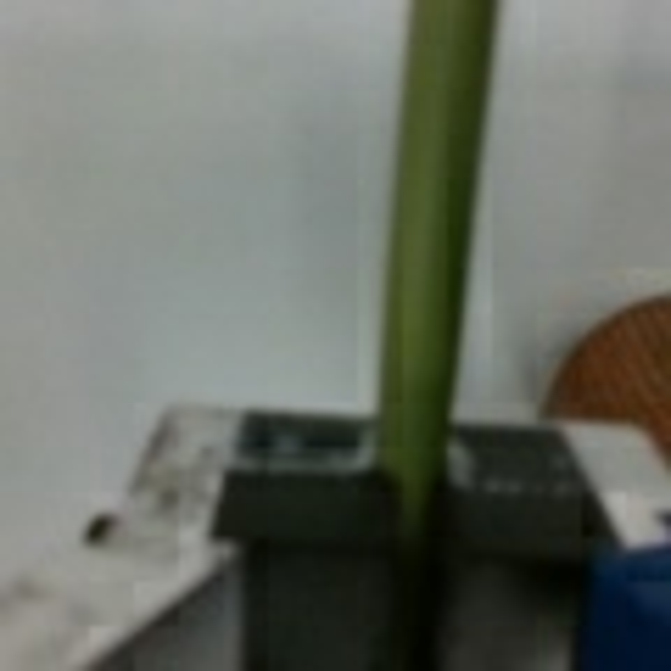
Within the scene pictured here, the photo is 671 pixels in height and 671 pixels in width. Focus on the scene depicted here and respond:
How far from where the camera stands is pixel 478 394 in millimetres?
290

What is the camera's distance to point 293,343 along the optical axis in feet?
0.930

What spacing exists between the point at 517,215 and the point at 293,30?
8.6cm

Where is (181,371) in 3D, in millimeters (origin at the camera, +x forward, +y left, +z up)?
(288, 62, -3)

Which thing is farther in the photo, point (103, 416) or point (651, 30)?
point (103, 416)

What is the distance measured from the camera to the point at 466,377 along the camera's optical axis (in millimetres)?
287

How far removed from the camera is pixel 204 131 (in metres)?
0.254

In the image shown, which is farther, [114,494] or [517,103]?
[114,494]

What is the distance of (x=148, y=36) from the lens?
0.244 meters

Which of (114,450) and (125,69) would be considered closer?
(125,69)

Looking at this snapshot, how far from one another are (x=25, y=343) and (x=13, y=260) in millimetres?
29

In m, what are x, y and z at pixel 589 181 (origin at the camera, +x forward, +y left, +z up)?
(0.259, -0.069, 0.055)

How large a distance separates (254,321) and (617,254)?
0.119 meters

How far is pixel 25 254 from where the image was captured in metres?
0.270

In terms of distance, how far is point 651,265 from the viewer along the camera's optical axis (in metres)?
0.271

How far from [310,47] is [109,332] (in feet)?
0.369

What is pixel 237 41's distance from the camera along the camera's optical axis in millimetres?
244

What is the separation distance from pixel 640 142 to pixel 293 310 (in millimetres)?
118

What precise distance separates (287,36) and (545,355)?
0.129 meters

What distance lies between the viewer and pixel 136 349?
0.933 ft

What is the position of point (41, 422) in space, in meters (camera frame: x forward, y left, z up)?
(0.296, 0.111, -0.021)
